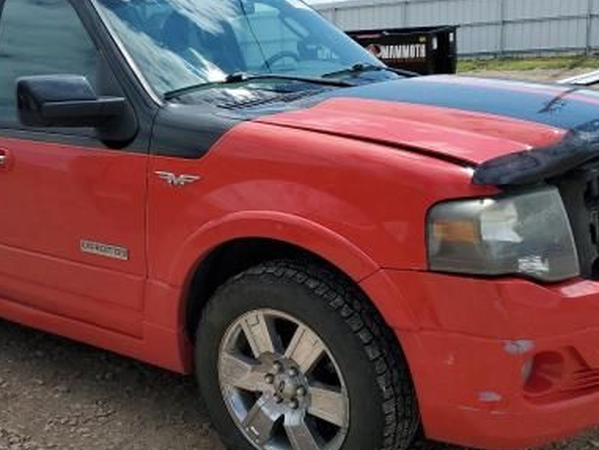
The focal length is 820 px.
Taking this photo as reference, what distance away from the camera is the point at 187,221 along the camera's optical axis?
294 cm

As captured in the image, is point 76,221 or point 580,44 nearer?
point 76,221

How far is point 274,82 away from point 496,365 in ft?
5.20

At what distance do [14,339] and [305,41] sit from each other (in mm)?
2306

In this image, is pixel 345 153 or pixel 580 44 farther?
pixel 580 44

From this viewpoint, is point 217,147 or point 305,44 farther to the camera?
point 305,44

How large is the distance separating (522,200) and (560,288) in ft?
0.91

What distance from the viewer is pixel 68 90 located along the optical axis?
9.66ft

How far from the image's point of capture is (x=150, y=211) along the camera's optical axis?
3.05 metres

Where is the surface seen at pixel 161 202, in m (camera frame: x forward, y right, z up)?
(3.01, -0.51, 0.08)

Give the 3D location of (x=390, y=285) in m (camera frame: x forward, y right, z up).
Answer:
(2.50, 0.27, -0.18)

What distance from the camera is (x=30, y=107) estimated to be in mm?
2902

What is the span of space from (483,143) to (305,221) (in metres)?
0.59

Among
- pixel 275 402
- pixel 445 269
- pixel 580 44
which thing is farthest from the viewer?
pixel 580 44

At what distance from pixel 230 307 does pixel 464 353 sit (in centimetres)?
85

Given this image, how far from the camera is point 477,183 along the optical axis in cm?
239

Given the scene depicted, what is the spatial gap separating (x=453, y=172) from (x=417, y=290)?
0.36 m

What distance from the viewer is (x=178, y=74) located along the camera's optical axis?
3.26 metres

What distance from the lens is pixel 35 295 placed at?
11.9 ft

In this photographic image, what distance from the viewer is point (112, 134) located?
10.2 feet

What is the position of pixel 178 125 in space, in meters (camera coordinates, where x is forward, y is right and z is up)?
(2.97, -0.44, 0.36)

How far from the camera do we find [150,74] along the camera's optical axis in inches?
126

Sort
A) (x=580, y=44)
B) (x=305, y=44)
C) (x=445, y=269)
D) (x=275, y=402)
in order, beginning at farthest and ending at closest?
(x=580, y=44), (x=305, y=44), (x=275, y=402), (x=445, y=269)
